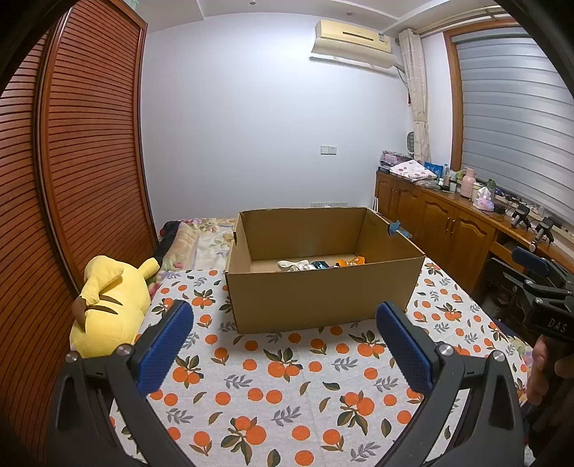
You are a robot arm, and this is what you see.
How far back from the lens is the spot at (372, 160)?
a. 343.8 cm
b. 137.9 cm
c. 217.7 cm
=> c. 217.7 cm
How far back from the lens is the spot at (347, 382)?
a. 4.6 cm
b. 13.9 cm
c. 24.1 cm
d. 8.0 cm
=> c. 24.1 cm
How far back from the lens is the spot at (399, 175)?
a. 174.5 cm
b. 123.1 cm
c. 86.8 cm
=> a. 174.5 cm
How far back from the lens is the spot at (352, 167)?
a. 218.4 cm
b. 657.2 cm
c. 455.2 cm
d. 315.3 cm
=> a. 218.4 cm
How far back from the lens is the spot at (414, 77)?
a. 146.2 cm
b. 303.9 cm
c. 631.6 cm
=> a. 146.2 cm
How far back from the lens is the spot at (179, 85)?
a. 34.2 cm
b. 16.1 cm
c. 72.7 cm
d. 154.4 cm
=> d. 154.4 cm
